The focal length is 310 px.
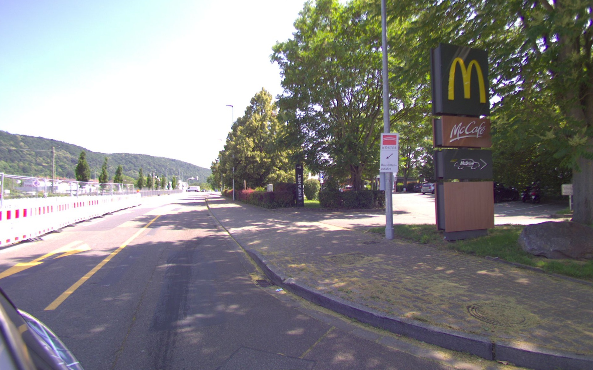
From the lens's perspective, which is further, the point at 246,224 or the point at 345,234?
the point at 246,224

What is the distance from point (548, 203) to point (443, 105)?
1740cm

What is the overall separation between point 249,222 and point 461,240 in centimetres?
920

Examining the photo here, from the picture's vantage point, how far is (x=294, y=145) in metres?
17.1

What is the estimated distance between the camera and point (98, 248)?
812cm

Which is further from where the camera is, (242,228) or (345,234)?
(242,228)

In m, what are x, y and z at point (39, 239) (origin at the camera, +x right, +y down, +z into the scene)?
(-7.66, 1.63, 9.34)

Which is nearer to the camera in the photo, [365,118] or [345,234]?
[345,234]

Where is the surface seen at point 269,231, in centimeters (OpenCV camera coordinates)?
(-76, 157, 1055)

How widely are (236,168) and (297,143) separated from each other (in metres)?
18.3

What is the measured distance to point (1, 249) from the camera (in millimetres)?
7956

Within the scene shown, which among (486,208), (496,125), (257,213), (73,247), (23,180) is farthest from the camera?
(257,213)

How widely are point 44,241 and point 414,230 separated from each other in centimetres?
1069

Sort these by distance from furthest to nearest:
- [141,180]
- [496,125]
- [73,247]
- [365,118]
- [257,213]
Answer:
[141,180] → [257,213] → [365,118] → [73,247] → [496,125]

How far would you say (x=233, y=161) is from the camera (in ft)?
101

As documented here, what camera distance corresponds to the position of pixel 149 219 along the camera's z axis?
1629 centimetres

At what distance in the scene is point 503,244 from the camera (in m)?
6.00

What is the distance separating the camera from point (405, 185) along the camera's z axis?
57735mm

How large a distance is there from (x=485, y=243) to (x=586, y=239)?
1537 mm

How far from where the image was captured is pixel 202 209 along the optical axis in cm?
2461

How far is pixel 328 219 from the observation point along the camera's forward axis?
43.7 ft

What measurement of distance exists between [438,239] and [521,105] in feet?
11.3

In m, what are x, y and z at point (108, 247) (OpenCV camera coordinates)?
(-4.93, 1.67, 8.28)
